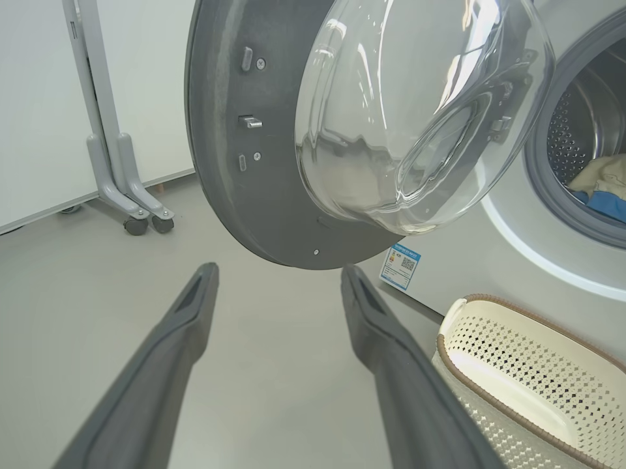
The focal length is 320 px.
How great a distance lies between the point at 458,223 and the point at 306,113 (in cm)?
43.3

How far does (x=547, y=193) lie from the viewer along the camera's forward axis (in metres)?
0.512

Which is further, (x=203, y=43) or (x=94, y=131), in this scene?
(x=94, y=131)

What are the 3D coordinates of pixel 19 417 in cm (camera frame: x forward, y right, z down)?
(43.3, -45.3, 28.6)

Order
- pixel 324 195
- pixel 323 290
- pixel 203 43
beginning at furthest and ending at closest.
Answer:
pixel 323 290 > pixel 324 195 > pixel 203 43

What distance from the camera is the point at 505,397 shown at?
1.944 ft

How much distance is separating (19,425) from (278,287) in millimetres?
511

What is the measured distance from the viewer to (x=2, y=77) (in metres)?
0.570

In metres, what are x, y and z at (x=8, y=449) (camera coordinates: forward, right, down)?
(0.397, -0.438, 0.313)

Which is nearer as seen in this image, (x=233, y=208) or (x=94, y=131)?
(x=233, y=208)

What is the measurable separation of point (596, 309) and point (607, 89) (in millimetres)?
444

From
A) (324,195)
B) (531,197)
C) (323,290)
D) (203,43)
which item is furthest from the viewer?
(323,290)

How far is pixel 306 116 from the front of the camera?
0.271 metres

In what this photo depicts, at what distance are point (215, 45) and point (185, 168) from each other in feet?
2.822

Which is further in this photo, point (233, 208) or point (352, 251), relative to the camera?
point (352, 251)

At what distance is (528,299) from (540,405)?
0.621 ft

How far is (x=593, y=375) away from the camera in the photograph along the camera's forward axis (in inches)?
21.16

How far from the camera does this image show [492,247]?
0.582 metres

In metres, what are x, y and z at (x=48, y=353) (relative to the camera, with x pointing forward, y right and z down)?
(0.526, -0.484, 0.221)

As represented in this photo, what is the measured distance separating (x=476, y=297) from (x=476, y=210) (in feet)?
0.519

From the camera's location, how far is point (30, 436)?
417 millimetres

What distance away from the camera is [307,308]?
70.2 cm

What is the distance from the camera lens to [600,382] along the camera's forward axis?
528mm
